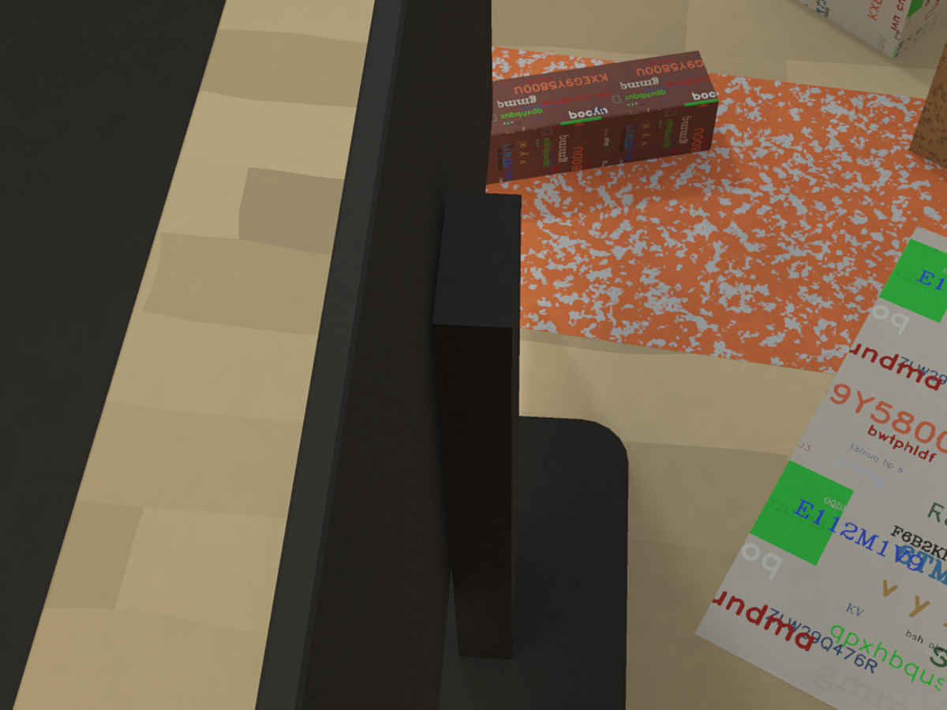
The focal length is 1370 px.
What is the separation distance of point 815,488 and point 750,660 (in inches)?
4.06

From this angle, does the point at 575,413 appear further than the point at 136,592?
Yes

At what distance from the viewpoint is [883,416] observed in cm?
73.4

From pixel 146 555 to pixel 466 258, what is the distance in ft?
1.08

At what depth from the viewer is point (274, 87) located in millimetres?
885

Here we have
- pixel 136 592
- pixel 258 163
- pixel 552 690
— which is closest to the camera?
pixel 552 690

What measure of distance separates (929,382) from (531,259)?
0.759ft

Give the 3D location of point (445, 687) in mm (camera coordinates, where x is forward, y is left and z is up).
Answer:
(644, 13, -156)

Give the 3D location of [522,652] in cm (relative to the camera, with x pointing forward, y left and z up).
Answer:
(65.4, -2.3, -14.1)

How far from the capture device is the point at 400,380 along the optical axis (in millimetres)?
363

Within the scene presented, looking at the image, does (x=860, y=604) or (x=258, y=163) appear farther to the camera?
(x=258, y=163)

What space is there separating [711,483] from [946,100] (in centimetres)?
27.5

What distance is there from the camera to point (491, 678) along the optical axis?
2.121 ft

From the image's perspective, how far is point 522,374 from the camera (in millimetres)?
755

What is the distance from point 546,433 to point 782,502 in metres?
0.13

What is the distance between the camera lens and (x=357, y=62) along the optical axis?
2.942 ft

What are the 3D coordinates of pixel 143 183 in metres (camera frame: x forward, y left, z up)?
(1.835, 0.441, 0.229)

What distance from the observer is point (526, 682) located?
2.116ft

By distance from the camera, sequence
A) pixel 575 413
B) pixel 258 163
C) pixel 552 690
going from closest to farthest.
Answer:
pixel 552 690, pixel 575 413, pixel 258 163

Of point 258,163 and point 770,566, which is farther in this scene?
point 258,163

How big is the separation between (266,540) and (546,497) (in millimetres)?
145

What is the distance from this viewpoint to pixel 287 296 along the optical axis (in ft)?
2.59

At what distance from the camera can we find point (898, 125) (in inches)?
33.65
